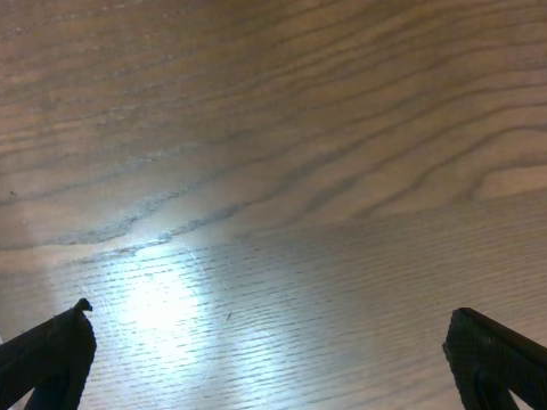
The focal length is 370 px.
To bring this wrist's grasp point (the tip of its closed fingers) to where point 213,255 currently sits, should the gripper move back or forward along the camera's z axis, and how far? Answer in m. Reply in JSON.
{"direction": "forward", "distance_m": 0.148}

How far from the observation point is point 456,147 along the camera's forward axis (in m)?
0.23

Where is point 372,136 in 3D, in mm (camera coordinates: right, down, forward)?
(60, -42, 226)

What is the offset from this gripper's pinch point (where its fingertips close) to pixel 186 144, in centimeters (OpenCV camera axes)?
(-5.0, -7.1, 12.5)

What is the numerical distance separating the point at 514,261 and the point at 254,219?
0.607ft

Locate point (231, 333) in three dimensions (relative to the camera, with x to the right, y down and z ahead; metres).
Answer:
(-0.030, 0.091, 0.262)

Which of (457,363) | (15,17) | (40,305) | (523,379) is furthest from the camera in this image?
(40,305)

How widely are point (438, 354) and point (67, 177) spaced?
11.32 inches

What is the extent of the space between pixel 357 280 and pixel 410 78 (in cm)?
13.5

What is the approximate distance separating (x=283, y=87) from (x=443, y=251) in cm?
15.4

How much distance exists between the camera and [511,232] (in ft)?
0.83

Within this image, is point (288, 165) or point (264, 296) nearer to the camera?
point (288, 165)

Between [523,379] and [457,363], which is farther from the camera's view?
[457,363]

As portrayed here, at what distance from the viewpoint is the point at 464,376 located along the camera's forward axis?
0.09 m

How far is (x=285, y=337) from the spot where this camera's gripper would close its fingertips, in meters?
0.18

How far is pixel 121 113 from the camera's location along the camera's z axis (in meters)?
0.21

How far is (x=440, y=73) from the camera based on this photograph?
217mm

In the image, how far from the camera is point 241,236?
0.24 metres

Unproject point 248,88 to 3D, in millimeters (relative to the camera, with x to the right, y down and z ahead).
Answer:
(-14, -67, 212)

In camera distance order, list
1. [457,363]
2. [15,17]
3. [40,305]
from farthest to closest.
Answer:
[40,305] > [15,17] > [457,363]

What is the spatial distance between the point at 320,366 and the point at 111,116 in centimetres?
22.4

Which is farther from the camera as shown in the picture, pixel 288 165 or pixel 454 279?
pixel 454 279

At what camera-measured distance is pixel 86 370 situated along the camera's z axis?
0.09 meters

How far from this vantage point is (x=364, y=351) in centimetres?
27.5

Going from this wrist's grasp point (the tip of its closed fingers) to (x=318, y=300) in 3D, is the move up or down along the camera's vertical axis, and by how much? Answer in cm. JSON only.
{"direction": "down", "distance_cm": 3.2}

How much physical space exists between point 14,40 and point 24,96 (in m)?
0.03

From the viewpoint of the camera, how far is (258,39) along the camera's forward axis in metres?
0.20
